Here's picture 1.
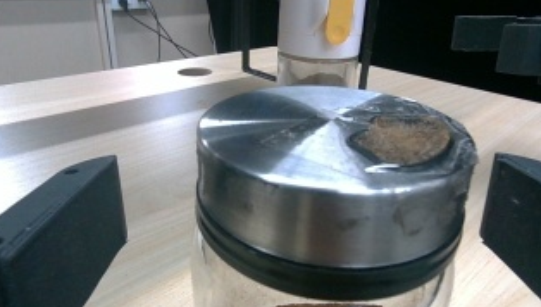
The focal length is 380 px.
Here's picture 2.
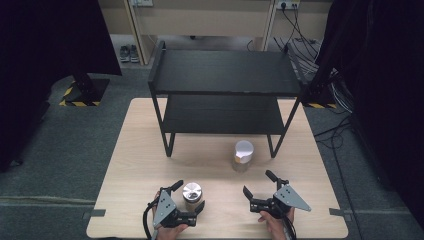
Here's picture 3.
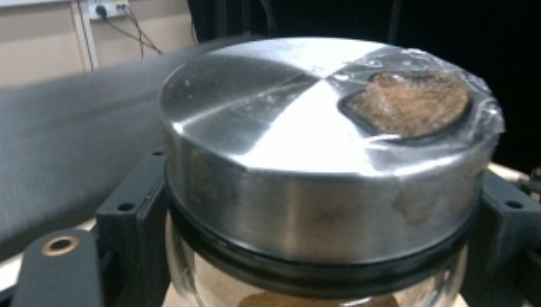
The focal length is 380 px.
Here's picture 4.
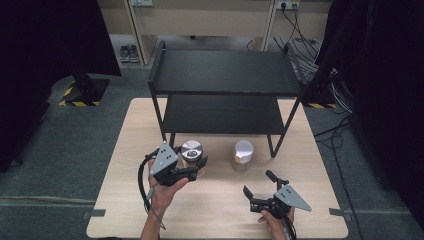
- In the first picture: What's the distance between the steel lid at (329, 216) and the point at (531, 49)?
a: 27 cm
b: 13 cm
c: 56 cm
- a
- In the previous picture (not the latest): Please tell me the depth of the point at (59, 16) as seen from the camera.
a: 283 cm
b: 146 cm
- b
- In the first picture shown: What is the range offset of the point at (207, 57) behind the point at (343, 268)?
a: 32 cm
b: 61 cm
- b
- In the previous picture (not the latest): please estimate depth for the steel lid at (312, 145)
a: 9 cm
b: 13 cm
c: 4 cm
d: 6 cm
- d
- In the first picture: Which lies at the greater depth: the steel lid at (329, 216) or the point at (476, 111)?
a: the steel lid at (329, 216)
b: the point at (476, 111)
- b
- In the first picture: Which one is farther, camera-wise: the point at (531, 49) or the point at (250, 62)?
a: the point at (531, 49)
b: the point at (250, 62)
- b
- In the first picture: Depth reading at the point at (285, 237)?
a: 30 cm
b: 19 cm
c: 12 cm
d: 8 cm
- d
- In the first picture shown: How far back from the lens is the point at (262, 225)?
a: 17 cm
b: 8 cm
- b
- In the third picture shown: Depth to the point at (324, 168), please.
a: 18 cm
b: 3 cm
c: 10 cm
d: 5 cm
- d
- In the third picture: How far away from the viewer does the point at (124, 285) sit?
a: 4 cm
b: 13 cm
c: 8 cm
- c
